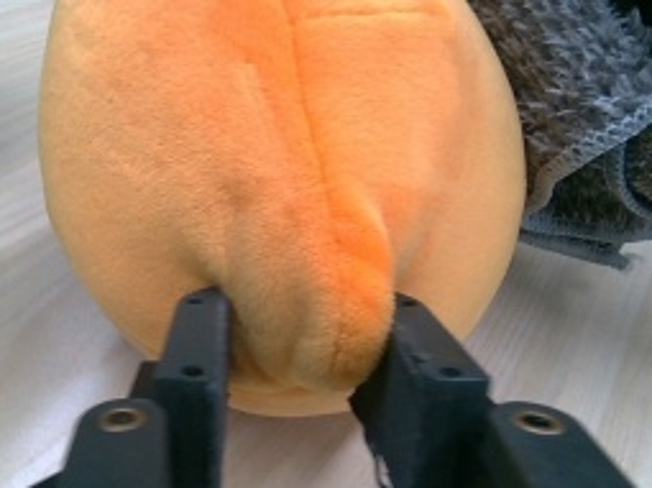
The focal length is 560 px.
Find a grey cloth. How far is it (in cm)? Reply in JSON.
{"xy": [614, 100], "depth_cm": 13.3}
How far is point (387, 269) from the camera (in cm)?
8.9
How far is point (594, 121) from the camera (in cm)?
13.4
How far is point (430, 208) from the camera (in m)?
0.10
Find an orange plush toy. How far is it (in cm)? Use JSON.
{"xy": [282, 139], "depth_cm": 8.7}
